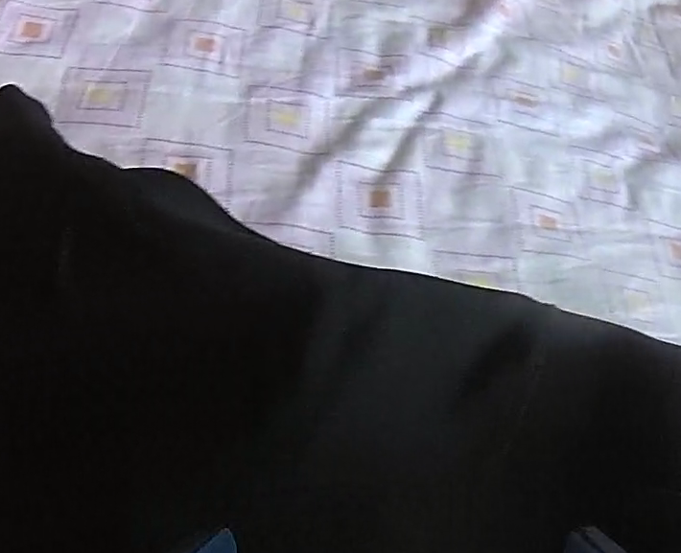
how far is it the surface at (317,393) to the surface at (333,247)
(Unit: metres) Tell me briefly. Answer: I'd say 0.084 m.
Would you say the surface at (133,335) sits under 0.5 m away from the camera? Answer: yes
Say the depth of the surface at (333,247). (Unit: metres) Tell me briefly. Answer: The surface at (333,247) sits about 0.301 m away.
Need to know if the surface at (168,165) is further from the camera than the surface at (35,384). Answer: yes
